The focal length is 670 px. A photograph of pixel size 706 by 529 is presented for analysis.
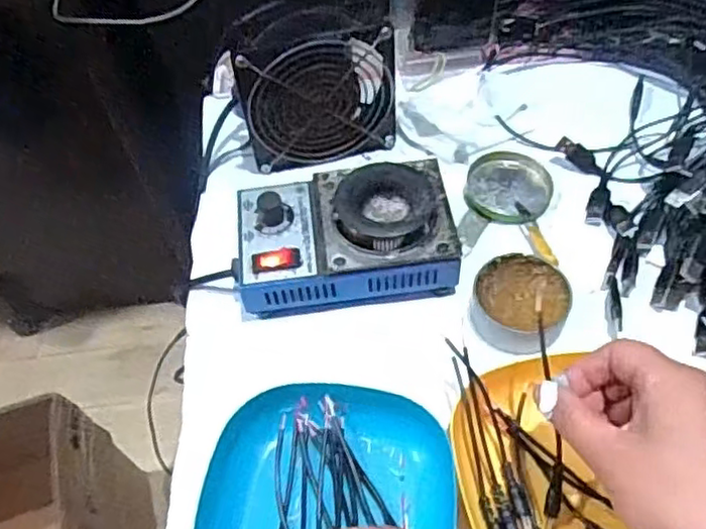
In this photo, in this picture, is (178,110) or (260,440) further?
(178,110)

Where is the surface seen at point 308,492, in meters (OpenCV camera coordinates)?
(-0.026, 0.134, 0.396)

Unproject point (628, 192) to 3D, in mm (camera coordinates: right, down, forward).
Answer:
(214, -56, 522)

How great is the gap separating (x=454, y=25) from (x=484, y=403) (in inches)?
14.00

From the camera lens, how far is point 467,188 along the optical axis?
1.734 feet

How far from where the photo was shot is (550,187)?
521mm

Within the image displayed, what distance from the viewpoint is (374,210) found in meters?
0.464

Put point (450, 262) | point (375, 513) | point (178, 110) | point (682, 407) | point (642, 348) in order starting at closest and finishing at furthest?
point (682, 407) → point (642, 348) → point (375, 513) → point (450, 262) → point (178, 110)

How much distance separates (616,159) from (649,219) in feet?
0.218

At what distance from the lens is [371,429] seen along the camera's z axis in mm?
413

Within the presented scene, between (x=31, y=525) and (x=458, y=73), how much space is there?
807 mm

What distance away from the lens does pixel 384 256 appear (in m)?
0.448

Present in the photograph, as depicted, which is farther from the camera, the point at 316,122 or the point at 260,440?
the point at 316,122

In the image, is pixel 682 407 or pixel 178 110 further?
pixel 178 110

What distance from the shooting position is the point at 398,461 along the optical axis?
1.326 ft

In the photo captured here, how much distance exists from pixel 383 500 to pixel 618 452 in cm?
14.6

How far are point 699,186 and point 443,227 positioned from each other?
0.602 feet

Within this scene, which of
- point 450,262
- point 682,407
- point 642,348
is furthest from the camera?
point 450,262

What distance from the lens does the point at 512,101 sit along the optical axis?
1.928 ft

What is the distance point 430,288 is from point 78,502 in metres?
0.459

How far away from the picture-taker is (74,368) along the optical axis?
1.019m

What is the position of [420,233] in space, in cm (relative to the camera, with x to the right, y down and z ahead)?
(4.6, -2.1, 45.7)

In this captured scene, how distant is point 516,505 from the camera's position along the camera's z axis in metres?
0.380
